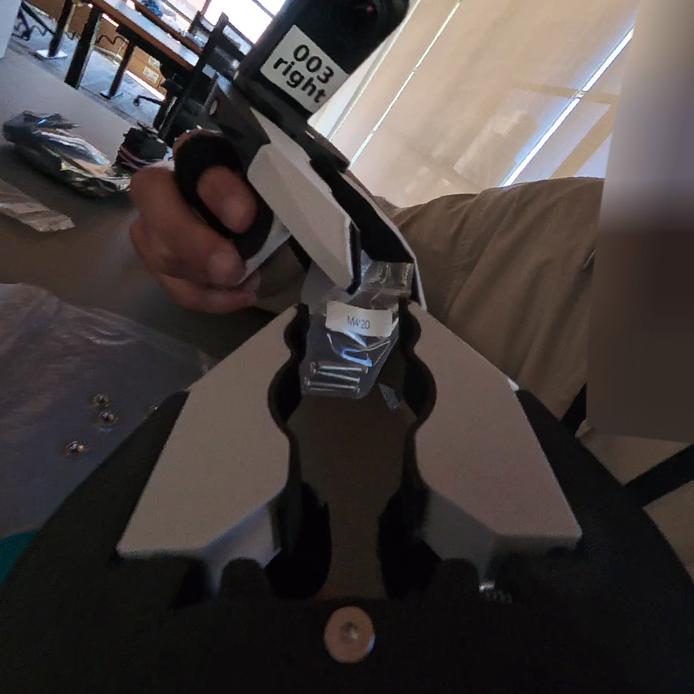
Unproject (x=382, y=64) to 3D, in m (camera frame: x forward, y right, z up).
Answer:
(4.757, 0.420, 3.268)

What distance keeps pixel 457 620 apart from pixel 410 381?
0.066m

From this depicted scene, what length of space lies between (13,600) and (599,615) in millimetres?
79

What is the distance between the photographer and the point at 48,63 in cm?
323.6

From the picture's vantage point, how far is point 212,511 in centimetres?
6.9

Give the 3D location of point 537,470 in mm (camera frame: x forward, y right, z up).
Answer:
(74, 35, -22)

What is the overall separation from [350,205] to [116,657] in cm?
18.1

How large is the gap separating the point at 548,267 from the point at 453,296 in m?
0.091

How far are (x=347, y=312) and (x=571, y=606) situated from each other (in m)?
0.104

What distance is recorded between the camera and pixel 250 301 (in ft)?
0.779

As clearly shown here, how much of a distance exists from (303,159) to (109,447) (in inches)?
5.89

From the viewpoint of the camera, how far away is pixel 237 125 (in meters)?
0.162

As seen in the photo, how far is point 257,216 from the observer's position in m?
0.166

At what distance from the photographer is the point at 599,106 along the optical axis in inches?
84.19

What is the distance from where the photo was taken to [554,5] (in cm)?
265.8

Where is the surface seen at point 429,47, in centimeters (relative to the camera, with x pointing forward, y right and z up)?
(387.3, 78.6, 282.7)

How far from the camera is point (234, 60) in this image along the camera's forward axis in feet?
6.208

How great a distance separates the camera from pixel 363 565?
0.731ft
